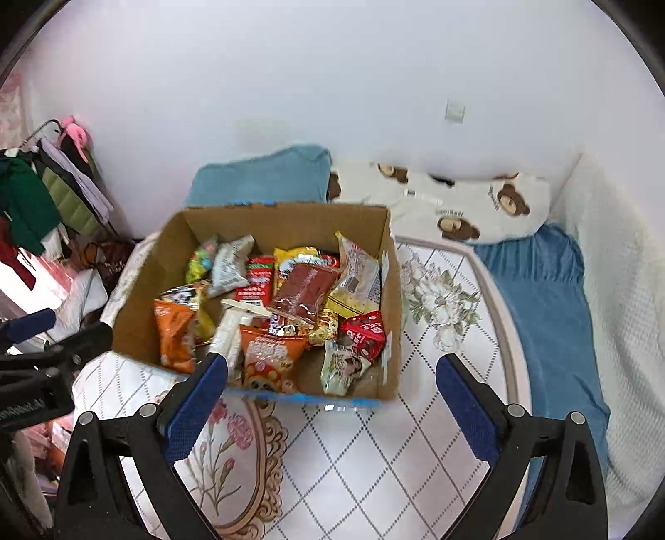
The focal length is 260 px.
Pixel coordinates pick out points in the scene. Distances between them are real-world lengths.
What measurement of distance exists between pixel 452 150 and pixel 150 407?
1191 mm

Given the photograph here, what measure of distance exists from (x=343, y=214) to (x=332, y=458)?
0.313 metres

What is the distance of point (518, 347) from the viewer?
0.304m

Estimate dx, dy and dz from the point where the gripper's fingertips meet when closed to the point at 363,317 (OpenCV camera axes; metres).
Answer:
(0.040, 0.008, 0.187)

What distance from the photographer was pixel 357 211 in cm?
33.8

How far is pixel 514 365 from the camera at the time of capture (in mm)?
288

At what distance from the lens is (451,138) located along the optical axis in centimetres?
86.9

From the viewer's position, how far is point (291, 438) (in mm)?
269

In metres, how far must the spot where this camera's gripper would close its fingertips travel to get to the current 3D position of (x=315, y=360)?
0.198

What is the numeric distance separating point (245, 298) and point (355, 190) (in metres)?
0.753

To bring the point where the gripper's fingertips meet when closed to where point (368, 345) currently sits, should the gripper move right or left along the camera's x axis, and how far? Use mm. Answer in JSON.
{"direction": "right", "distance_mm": 42}

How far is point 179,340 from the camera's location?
285 millimetres

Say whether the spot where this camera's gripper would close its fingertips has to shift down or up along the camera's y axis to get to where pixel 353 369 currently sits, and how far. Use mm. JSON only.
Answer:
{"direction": "down", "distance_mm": 63}

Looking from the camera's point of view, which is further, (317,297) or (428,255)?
(428,255)

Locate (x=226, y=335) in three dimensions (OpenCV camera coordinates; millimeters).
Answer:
(-132, 68, 303)

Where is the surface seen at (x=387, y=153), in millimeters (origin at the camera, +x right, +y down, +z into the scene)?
(243, -552, 991)

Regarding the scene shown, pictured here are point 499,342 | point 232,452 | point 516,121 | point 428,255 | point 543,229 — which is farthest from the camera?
point 543,229

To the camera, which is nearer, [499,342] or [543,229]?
[499,342]

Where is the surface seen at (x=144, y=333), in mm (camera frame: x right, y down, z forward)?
(-258, 72, 283)

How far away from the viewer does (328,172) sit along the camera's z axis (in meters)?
1.010

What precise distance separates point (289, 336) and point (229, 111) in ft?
3.579

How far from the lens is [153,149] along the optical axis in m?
1.035

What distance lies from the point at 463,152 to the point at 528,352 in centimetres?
93.2

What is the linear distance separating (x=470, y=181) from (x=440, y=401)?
1.015 meters

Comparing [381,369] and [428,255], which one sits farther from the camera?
[428,255]

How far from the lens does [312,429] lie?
273 millimetres

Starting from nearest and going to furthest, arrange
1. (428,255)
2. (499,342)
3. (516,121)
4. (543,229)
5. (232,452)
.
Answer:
1. (232,452)
2. (499,342)
3. (428,255)
4. (516,121)
5. (543,229)
